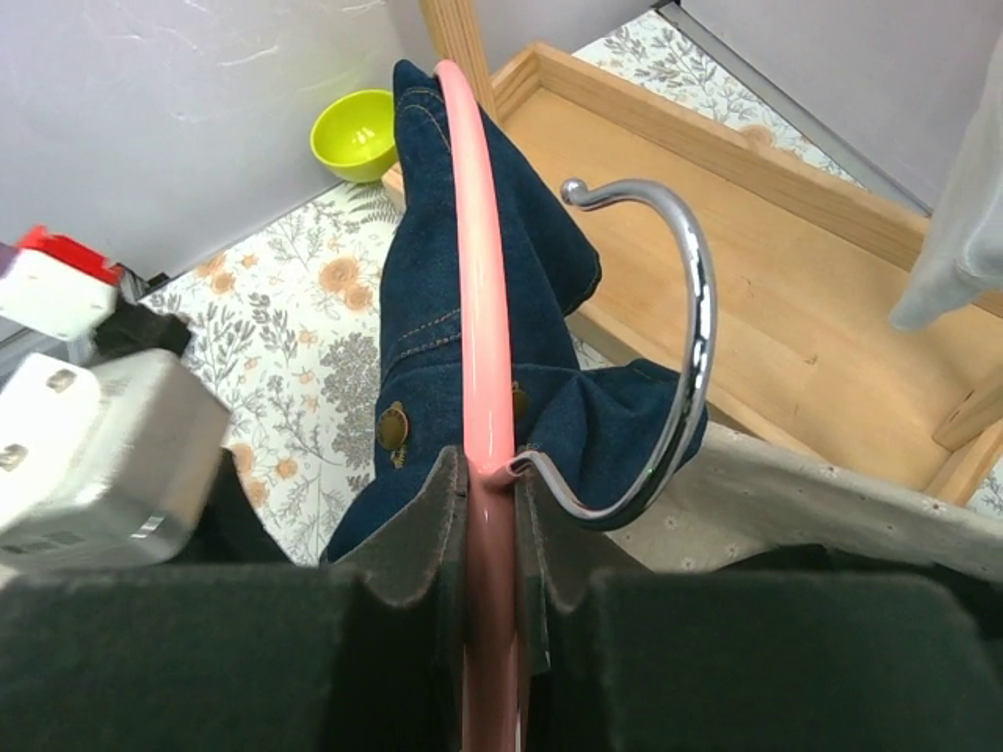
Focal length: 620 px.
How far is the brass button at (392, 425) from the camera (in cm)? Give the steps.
Real size ≈ 1.8 cm
Edges: (392, 404), (392, 450)
Apparent size = 450 - 404 = 46 px
Distance from the camera = focal length * real size / apparent size = 620 * 1.8 / 46 = 24.3 cm
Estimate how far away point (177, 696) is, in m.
0.030
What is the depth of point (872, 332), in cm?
51.1
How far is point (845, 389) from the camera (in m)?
0.497
